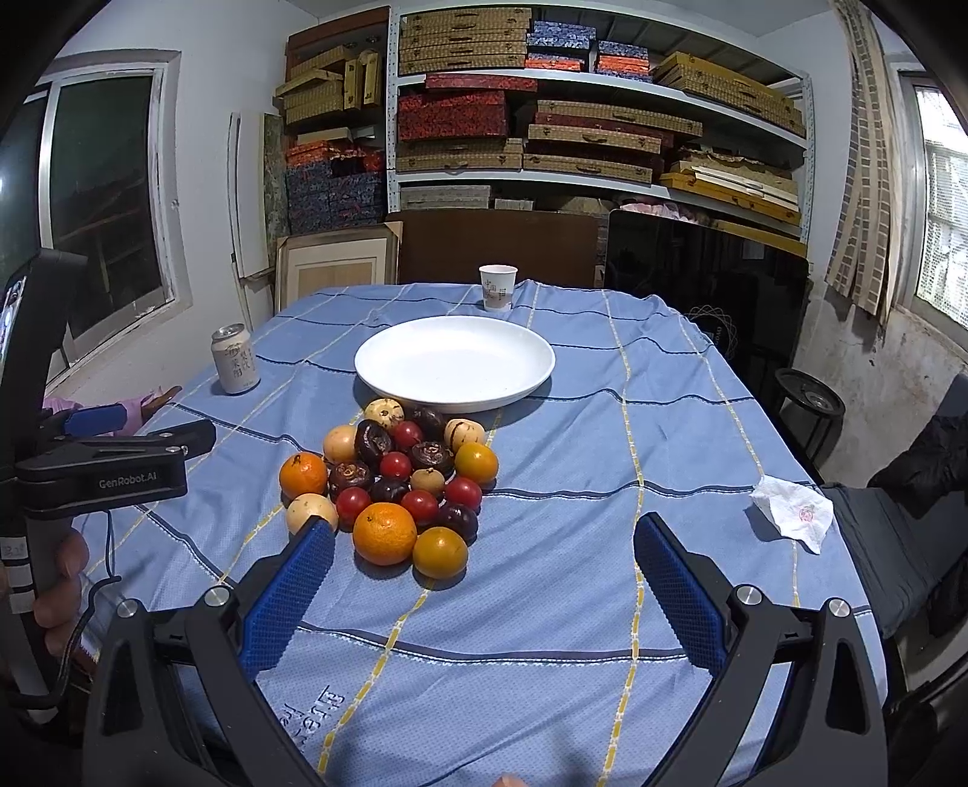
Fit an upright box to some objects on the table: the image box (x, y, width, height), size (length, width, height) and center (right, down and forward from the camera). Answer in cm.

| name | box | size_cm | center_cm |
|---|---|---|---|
| beige round fruit | [412, 527, 56, 53] | [3.6, 2.9, 2.6] | [-3.0, 11.1, 23.7] |
| yellow-orange tomato | [454, 443, 45, 42] | [3.6, 2.4, 2.8] | [-0.7, 6.4, 31.6] |

